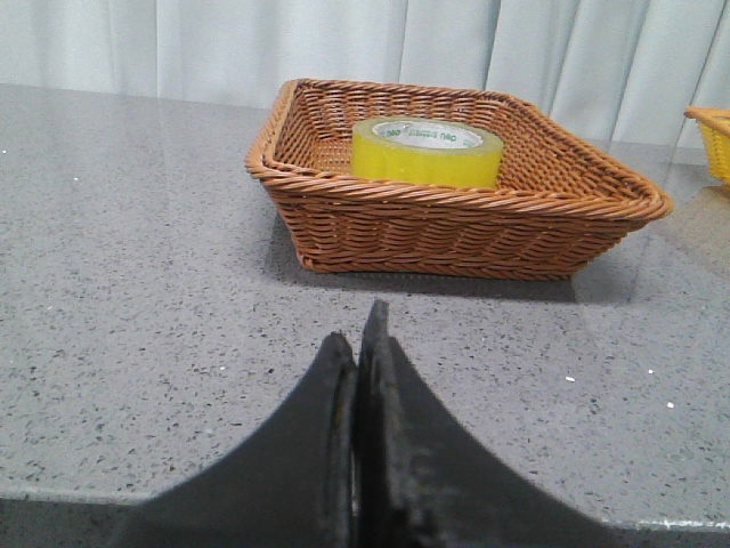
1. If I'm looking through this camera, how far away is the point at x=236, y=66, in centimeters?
Depth: 73.5 centimeters.
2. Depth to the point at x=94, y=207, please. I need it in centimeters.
Looks like 39.8 centimeters.
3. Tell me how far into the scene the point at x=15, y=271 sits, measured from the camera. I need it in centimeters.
30.8 centimeters or so.
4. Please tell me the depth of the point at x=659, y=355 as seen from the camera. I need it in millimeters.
It's about 290 millimeters away.
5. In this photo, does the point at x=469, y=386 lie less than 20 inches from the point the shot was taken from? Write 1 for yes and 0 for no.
1
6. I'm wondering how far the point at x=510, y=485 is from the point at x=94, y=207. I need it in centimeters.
About 39.5 centimeters apart.
